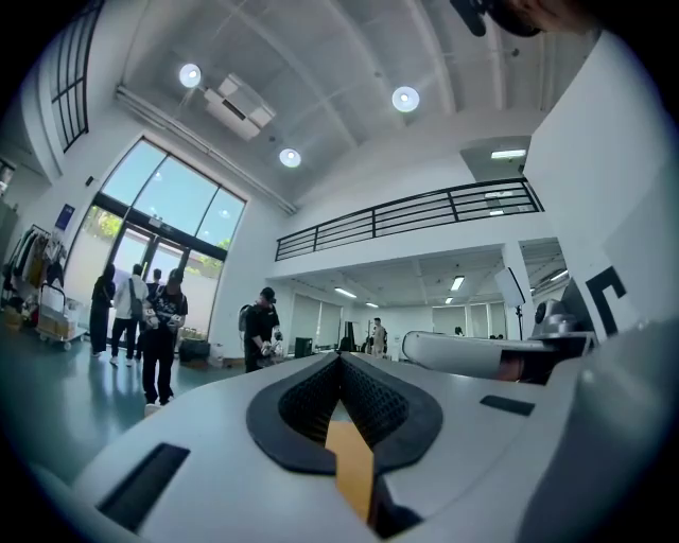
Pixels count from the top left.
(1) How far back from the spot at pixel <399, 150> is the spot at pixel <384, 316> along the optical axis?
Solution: approximately 9.4ft
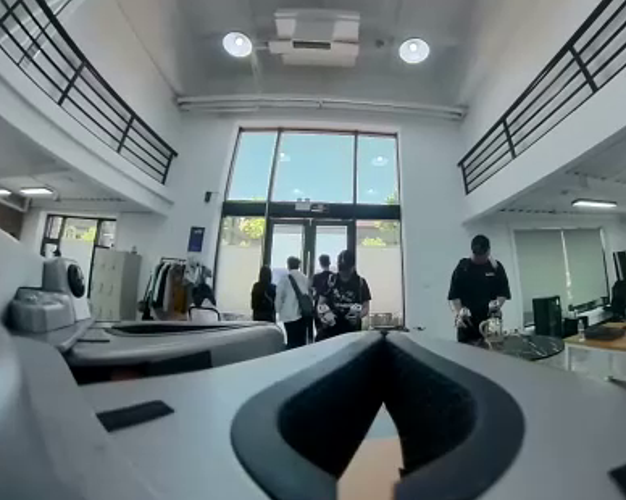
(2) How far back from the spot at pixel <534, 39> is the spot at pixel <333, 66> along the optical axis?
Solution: approximately 8.2ft
